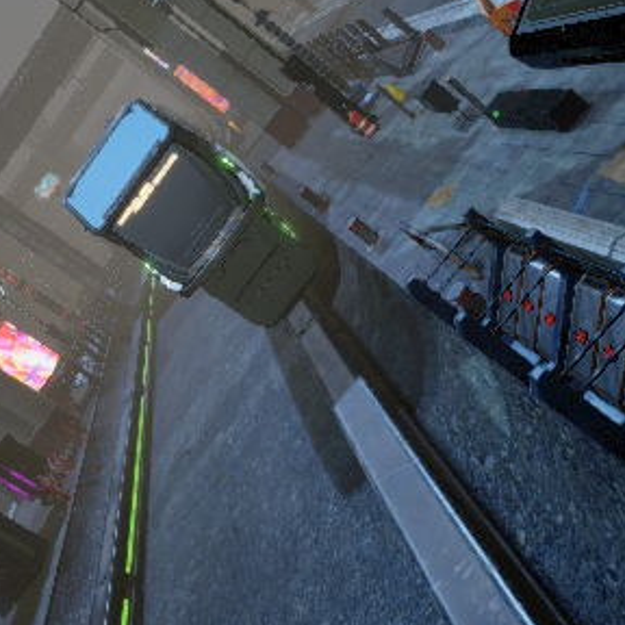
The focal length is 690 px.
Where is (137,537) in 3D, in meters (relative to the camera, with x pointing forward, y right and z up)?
(15.42, -4.03, -5.04)

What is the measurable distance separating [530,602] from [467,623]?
692mm

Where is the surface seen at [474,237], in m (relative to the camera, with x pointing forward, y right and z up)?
(9.29, 1.98, 0.98)

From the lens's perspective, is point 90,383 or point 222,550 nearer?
point 222,550

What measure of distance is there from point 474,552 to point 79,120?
69.4m

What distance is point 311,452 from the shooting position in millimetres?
11772

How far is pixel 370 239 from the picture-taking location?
11.8 metres

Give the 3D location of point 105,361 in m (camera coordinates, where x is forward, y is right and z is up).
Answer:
(28.43, -8.90, -2.04)

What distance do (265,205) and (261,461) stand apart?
690cm

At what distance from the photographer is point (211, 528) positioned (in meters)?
13.1

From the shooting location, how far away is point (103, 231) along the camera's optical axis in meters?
13.0

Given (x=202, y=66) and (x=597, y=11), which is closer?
(x=597, y=11)

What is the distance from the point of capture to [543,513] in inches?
277

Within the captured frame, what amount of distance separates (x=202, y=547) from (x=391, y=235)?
666cm

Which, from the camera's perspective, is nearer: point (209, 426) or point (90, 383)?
point (209, 426)

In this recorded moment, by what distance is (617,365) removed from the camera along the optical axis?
5393mm

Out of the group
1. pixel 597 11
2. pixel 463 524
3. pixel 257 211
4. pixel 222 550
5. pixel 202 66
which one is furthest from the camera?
pixel 202 66

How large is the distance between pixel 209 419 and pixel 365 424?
8223mm

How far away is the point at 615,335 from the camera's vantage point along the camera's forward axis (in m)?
5.40

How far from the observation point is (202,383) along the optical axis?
1915 cm

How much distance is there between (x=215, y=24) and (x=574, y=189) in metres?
15.8

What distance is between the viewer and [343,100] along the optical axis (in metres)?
16.0

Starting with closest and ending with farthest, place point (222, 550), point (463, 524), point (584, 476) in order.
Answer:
point (584, 476)
point (463, 524)
point (222, 550)
